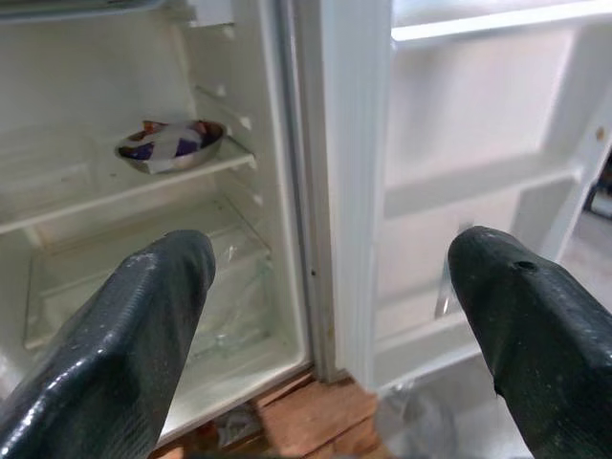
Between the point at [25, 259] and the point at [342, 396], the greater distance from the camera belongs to the point at [342, 396].
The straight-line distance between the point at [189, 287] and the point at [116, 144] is 21.9 inches.
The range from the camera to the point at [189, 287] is 3.4 inches.
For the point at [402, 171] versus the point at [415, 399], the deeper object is the point at [415, 399].
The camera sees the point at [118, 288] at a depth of 2.6 inches.
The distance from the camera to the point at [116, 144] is 22.1 inches.
